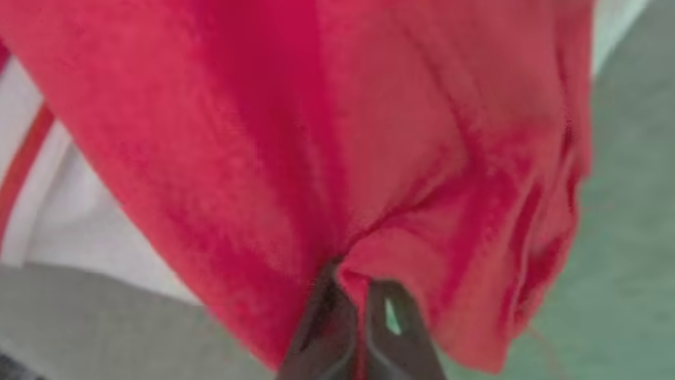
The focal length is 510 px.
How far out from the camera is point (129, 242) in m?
0.142

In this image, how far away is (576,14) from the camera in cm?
10.0

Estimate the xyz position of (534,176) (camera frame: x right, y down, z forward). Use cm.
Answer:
(4.0, -0.3, 10.4)

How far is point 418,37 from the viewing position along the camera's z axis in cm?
10.0

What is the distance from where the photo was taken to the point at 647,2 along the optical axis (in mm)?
107

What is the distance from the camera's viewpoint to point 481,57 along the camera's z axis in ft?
0.325

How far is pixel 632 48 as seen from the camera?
4.35 inches

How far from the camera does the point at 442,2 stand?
9.7cm

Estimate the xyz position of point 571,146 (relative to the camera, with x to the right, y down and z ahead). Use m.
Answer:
(0.049, -0.009, 0.105)

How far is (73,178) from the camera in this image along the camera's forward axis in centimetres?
13.2

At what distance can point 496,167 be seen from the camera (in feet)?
0.348
